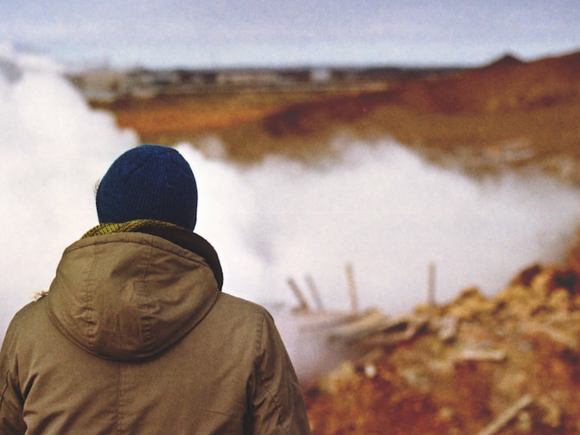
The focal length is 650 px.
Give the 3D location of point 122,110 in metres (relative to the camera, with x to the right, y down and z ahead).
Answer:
(-2.01, -1.28, 7.69)

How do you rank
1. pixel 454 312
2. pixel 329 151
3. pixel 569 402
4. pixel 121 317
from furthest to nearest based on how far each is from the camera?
1. pixel 329 151
2. pixel 454 312
3. pixel 569 402
4. pixel 121 317

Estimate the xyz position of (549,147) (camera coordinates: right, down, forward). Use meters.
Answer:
(3.88, -1.06, 9.92)

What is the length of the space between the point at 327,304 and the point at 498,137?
4.89 m

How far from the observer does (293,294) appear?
716cm

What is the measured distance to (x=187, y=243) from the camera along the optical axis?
1.46 metres

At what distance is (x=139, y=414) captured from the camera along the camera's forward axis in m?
1.36

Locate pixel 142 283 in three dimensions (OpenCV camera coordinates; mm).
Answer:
(-302, 137, 1319)

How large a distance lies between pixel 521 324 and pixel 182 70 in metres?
4.93

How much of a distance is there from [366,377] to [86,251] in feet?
15.7

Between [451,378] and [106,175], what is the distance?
497 centimetres

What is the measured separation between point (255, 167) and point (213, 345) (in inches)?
335

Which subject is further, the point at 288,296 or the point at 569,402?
the point at 288,296

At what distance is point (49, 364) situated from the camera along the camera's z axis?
138 cm

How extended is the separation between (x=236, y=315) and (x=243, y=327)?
0.03 m

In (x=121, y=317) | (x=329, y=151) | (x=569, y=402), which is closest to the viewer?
(x=121, y=317)

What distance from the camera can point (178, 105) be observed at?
899cm

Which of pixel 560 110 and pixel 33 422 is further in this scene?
pixel 560 110

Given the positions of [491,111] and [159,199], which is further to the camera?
[491,111]

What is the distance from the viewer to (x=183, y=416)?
1379mm

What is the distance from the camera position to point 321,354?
5.75 meters

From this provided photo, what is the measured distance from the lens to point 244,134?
10.3 metres

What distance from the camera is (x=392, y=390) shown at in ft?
18.8
